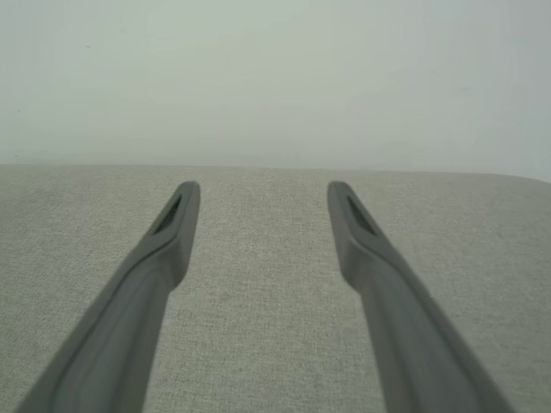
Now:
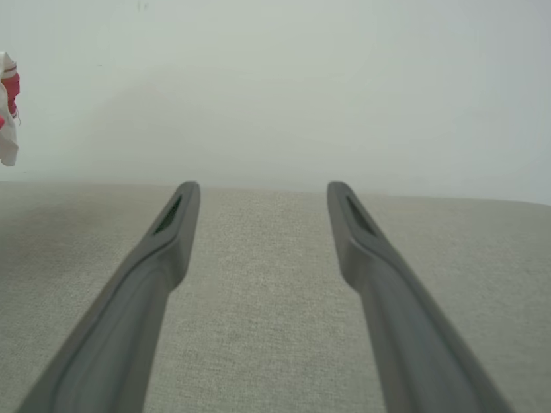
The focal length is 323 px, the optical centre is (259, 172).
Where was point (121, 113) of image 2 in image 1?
[111, 94]
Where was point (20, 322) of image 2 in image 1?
[23, 290]
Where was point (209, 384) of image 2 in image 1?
[202, 338]
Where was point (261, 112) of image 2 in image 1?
[250, 91]
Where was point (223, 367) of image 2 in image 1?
[215, 323]
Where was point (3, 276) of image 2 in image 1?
[3, 250]
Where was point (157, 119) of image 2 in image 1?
[147, 100]
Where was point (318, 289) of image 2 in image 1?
[304, 254]
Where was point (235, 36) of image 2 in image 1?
[223, 16]
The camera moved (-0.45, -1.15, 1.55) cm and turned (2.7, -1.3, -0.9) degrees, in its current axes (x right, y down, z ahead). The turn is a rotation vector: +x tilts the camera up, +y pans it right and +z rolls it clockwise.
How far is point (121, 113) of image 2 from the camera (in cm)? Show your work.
Match in image 1: (111, 94)
Lens distortion: small
Corrected for the turn = (111, 94) rotated by (-2.7, 1.3, 0.9) degrees = (122, 108)
Shift in y = 108 − 113 = -5 px, too small to triangulate
Depth by eye ≈ 61.1 cm
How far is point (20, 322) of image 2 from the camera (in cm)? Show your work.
Match in image 1: (23, 290)
Lens distortion: too large to triangulate
Depth by eye ≈ 26.9 cm
